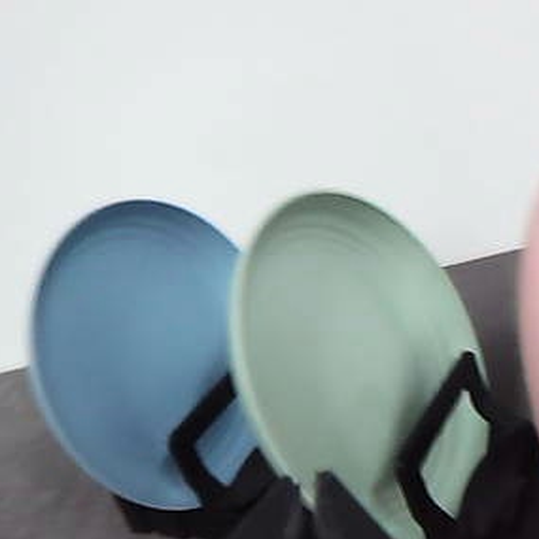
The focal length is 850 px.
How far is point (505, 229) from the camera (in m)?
0.758
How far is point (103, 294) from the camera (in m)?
0.540
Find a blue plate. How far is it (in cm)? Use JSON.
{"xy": [129, 318], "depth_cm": 55.5}
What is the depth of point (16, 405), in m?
0.795
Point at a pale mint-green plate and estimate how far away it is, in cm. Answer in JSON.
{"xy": [348, 320], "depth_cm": 49.8}
